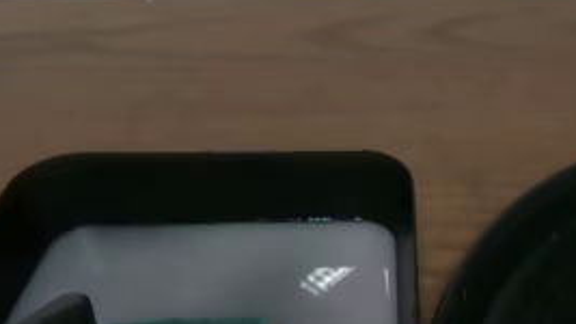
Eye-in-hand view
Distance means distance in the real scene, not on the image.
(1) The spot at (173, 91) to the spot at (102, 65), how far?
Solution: about 7 centimetres
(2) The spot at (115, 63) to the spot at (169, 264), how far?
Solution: about 22 centimetres
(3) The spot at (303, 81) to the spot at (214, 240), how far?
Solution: about 16 centimetres
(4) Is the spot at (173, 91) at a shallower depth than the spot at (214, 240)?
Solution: nope
